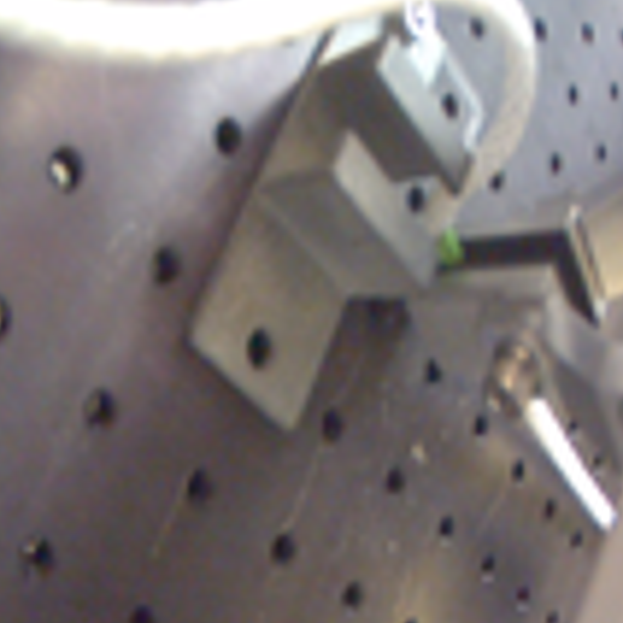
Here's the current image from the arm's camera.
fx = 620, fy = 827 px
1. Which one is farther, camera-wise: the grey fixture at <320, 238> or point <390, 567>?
point <390, 567>
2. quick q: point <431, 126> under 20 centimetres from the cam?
yes
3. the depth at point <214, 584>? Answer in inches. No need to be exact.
approximately 5 inches
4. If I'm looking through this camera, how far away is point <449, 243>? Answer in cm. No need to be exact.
approximately 13 centimetres
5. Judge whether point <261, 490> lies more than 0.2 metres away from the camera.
no
